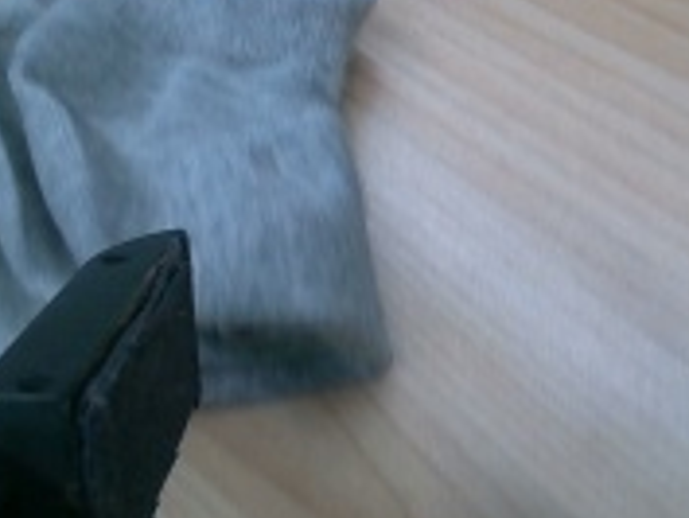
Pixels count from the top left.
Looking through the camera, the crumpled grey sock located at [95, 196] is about 0.132 metres away.
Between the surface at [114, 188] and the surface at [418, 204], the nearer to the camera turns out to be the surface at [114, 188].
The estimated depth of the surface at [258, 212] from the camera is 0.132 metres.
